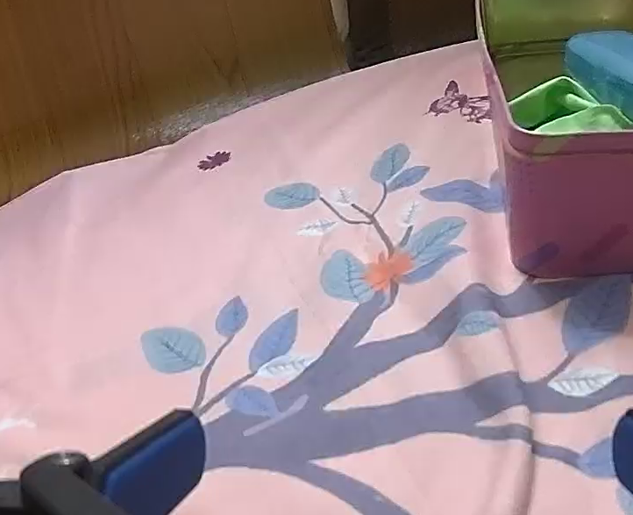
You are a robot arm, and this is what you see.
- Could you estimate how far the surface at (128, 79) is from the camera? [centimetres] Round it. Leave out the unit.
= 54
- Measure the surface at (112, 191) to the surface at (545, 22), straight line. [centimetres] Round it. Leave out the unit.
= 37
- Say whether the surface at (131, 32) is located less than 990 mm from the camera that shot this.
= Yes
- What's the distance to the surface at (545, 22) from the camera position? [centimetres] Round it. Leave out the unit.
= 49
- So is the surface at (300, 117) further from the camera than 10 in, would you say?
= Yes
